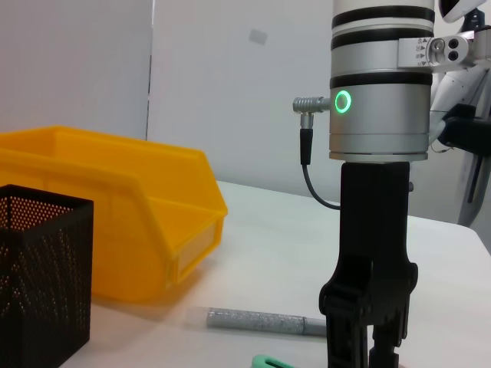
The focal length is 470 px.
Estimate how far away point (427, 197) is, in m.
2.225
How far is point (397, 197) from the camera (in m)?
0.260
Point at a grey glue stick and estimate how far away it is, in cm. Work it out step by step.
Location: (265, 322)
Edges: (255, 331), (256, 312)
Size in pixels = sqrt((256 - 255)^2 + (331 - 312)^2) = 19 px
Actual size ≈ 1.5 cm
Distance = focal length * actual size / size in pixels = 470 * 1.5 / 19 = 37.1 cm
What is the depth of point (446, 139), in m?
1.905
